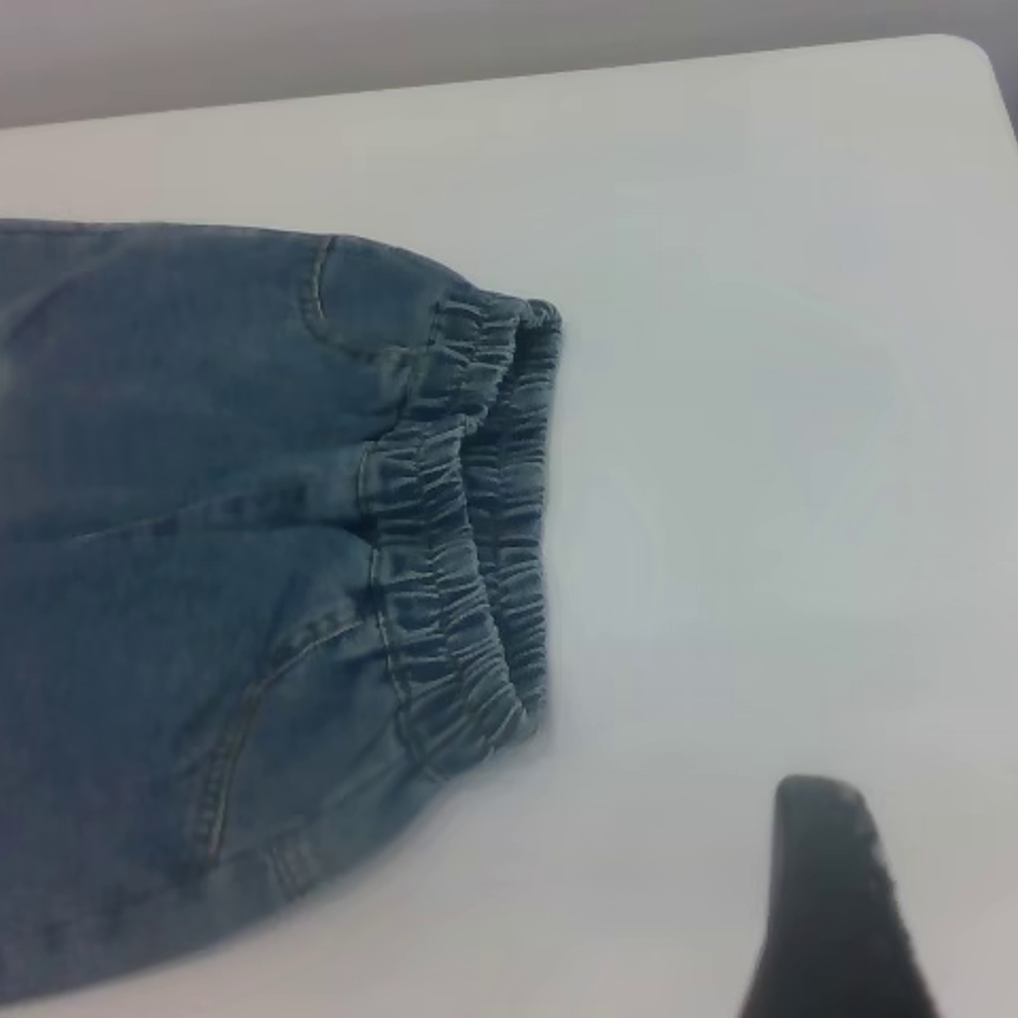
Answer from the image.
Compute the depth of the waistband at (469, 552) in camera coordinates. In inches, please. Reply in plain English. The range from the camera to the waistband at (469, 552) is 19.3 in.
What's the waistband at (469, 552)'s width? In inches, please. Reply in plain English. The waistband at (469, 552) measures 2.6 in across.
